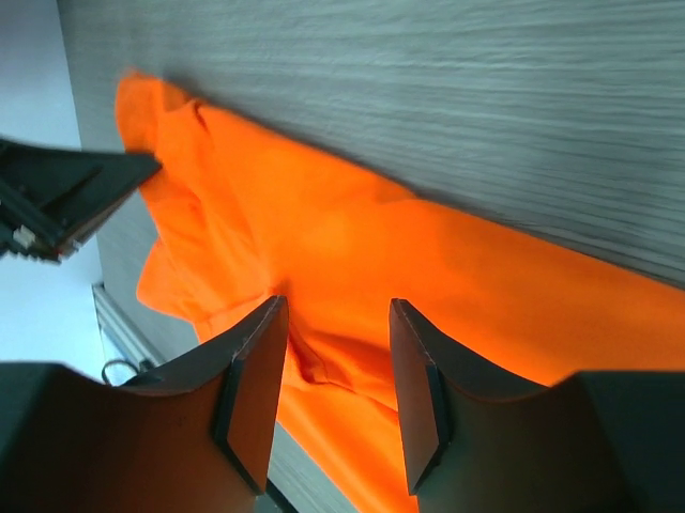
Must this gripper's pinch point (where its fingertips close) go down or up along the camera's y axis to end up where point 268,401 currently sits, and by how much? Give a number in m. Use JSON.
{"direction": "down", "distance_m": 0.021}

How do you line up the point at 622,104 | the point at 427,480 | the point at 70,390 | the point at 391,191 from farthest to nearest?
1. the point at 391,191
2. the point at 622,104
3. the point at 427,480
4. the point at 70,390

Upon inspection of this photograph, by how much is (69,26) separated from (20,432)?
1.895 ft

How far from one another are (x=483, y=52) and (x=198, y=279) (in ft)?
0.818

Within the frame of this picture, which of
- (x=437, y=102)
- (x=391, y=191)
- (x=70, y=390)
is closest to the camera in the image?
(x=70, y=390)

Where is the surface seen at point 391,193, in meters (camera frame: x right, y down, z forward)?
(0.021, -0.027, 0.183)

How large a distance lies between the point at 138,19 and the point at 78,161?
14.3 cm

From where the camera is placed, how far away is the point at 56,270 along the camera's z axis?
2.065 ft

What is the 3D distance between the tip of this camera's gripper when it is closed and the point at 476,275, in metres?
0.057

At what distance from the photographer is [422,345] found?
9.6 cm

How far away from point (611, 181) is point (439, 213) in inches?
2.35

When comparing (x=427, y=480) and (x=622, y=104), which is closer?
(x=427, y=480)

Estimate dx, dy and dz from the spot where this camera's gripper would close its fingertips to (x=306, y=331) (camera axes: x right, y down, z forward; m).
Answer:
(-0.018, 0.024, 0.084)

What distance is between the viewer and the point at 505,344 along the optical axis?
0.161 meters

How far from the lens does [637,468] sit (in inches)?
1.19

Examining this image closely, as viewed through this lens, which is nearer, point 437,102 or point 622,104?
point 622,104

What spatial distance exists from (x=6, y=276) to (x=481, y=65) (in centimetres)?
69.5

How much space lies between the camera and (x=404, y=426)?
0.112m

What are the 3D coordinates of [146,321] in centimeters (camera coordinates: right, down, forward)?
(-24.1, 7.9, 50.8)

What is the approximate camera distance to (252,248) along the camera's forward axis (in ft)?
0.863

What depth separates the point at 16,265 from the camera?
0.592m

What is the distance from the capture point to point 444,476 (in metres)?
0.072

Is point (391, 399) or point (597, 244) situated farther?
point (391, 399)

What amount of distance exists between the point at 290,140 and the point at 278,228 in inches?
1.89

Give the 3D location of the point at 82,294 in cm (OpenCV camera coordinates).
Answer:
(-42.0, 6.2, 66.8)

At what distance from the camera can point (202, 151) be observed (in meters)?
0.268

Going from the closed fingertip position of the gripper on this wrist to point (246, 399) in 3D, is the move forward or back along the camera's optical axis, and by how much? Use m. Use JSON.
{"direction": "back", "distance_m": 0.062}
